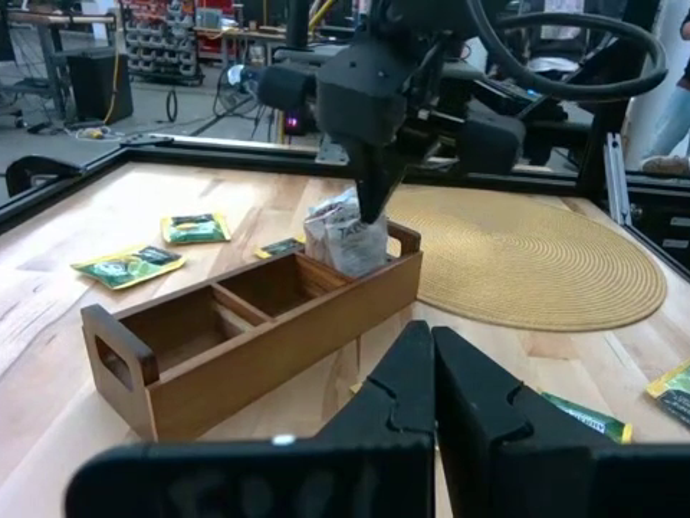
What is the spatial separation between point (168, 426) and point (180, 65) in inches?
163.55

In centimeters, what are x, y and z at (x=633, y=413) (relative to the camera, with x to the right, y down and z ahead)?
(19.7, 10.6, 29.6)

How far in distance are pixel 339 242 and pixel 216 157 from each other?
441 millimetres

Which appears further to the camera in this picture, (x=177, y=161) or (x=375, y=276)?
(x=177, y=161)

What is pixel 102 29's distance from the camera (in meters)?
3.70

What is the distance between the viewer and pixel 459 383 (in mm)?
75

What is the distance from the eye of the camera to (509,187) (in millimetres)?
731

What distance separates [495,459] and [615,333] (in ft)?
1.28

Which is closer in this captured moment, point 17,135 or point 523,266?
point 523,266

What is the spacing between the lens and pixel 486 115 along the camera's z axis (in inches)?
12.23

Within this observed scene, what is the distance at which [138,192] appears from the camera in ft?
2.05

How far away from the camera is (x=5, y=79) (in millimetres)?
3717

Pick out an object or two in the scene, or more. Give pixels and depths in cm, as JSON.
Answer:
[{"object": "brown wooden box", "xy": [253, 324], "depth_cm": 31.2}, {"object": "bunched white sachets", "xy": [339, 238], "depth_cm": 36.8}]

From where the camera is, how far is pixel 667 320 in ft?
1.32

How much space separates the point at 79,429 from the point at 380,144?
237 millimetres

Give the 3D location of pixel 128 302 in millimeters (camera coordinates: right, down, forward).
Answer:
(-174, 36, 397)

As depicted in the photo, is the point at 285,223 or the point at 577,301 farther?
the point at 285,223

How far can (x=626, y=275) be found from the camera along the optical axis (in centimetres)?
47.9
